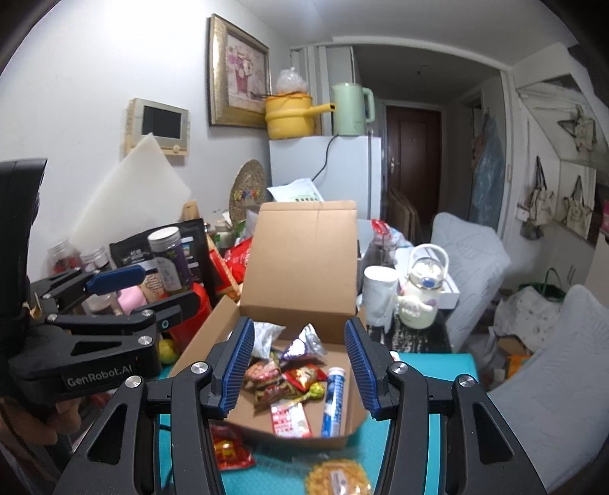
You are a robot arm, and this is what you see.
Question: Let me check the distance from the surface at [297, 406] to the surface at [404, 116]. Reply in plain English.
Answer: The distance is about 389.9 cm.

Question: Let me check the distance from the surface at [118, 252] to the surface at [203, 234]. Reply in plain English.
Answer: The distance is about 20.4 cm.

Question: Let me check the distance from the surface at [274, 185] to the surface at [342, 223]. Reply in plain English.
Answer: The distance is about 67.4 cm.

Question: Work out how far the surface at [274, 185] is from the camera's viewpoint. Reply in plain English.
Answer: Estimated at 106.9 cm.

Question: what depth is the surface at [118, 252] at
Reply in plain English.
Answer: Approximately 39.7 cm.

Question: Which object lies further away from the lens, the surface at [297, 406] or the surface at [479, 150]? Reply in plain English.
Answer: The surface at [479, 150] is more distant.

